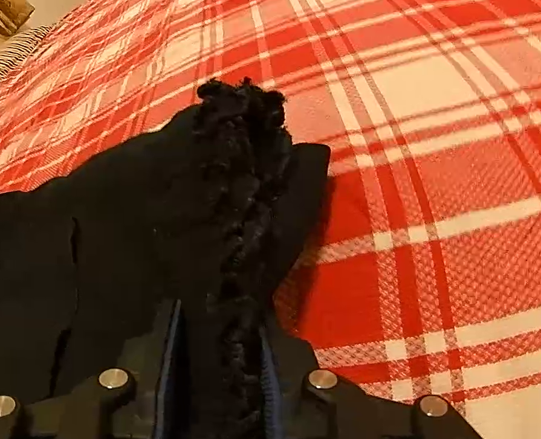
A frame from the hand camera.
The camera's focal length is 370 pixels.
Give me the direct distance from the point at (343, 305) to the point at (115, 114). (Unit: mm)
273 mm.
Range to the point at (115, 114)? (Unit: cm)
30.5 cm.
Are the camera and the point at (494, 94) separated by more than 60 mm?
Yes.
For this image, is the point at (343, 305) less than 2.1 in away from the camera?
No.
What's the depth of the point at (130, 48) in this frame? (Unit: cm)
41.1 cm.
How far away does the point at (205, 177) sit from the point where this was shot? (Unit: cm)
12.7 cm.
